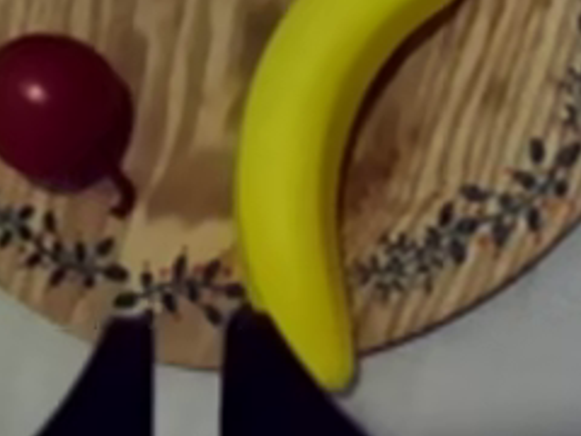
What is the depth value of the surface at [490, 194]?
302mm
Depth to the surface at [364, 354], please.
318mm
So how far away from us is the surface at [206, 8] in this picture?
345mm
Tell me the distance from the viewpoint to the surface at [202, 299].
325mm
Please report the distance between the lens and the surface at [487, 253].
300mm
